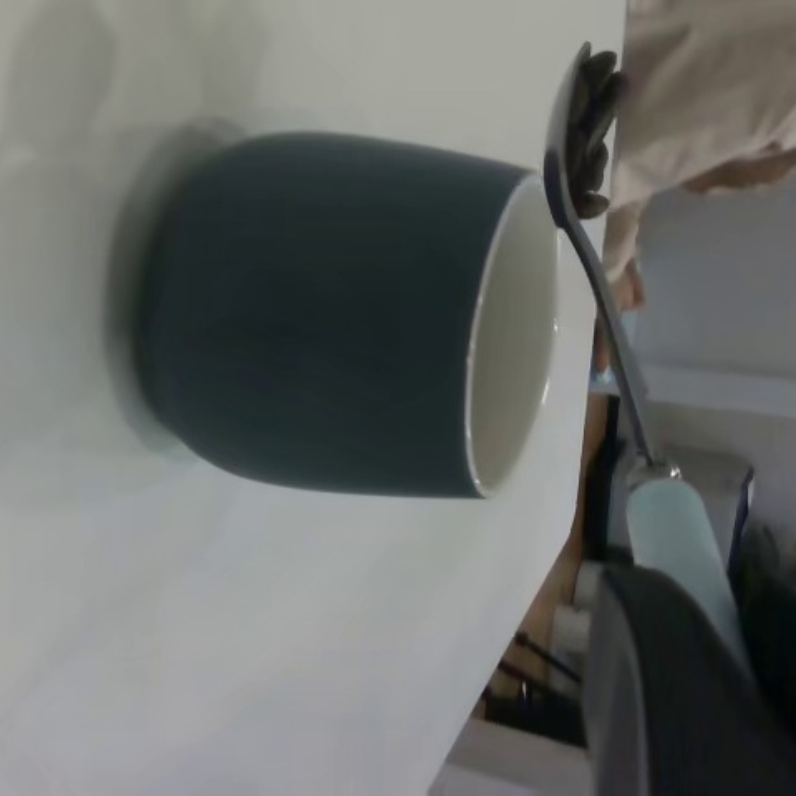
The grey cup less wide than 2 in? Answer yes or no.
No.
